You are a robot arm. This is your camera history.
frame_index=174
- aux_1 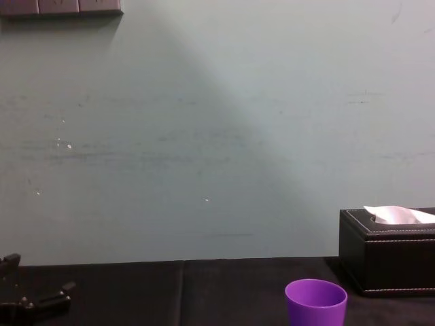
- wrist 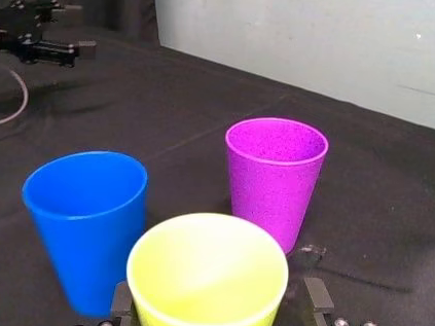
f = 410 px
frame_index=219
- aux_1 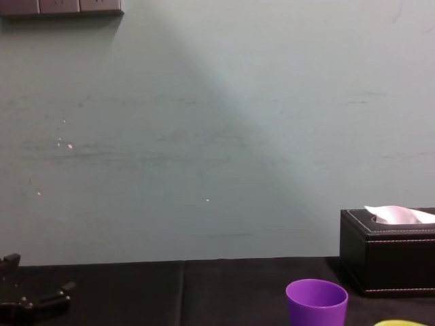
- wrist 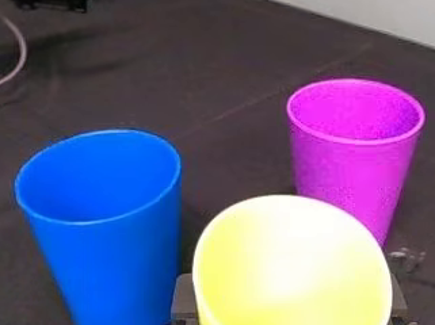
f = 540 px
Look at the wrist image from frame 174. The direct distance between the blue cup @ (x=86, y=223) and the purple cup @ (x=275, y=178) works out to 11cm.
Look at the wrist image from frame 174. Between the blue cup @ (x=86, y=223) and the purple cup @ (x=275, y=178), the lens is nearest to the blue cup.
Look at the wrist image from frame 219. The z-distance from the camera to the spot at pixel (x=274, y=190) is 33cm.
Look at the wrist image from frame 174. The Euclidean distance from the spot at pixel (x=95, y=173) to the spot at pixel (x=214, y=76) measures 41cm.
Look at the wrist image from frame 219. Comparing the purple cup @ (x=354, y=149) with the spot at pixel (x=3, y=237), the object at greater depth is the spot at pixel (x=3, y=237).
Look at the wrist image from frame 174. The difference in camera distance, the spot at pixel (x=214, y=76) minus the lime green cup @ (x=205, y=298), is 42cm.
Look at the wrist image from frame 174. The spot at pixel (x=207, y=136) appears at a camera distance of 44cm.
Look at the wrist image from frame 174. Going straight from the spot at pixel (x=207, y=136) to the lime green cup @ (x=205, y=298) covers 27cm.
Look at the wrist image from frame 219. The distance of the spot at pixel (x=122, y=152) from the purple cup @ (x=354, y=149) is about 10cm.
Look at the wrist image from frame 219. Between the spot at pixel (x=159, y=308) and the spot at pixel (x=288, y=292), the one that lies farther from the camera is the spot at pixel (x=159, y=308).
